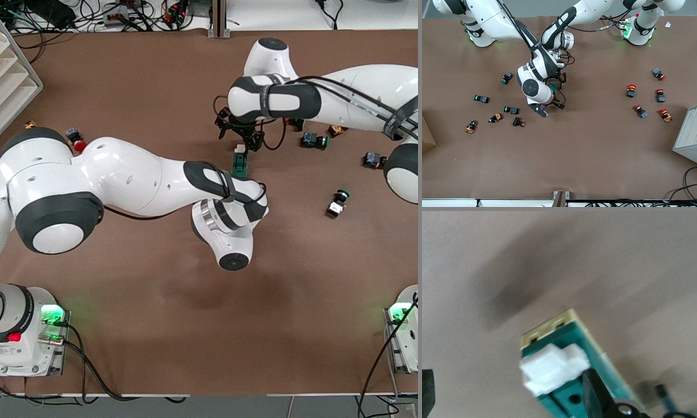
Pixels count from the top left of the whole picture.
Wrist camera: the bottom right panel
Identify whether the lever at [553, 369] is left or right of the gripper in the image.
Right.
